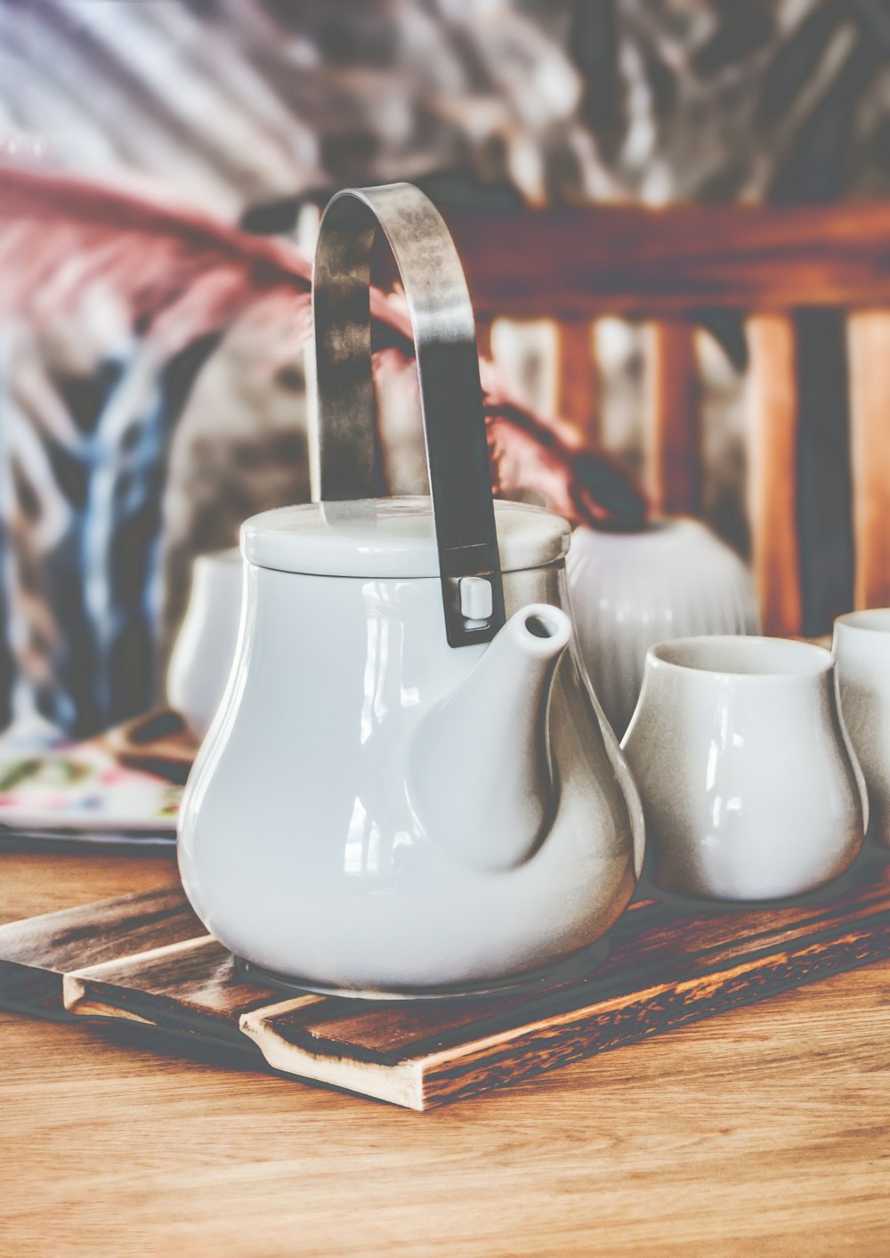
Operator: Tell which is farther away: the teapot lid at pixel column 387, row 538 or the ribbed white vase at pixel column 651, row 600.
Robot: the ribbed white vase
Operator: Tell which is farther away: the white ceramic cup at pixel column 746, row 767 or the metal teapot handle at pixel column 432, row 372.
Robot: the white ceramic cup
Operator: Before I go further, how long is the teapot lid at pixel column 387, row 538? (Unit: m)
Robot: 0.094 meters
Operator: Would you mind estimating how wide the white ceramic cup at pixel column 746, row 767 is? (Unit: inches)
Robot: 3.3 inches
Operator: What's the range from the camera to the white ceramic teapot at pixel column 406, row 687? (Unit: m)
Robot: 0.561 meters
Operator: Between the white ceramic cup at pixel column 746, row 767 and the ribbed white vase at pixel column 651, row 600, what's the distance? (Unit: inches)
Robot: 5.2 inches
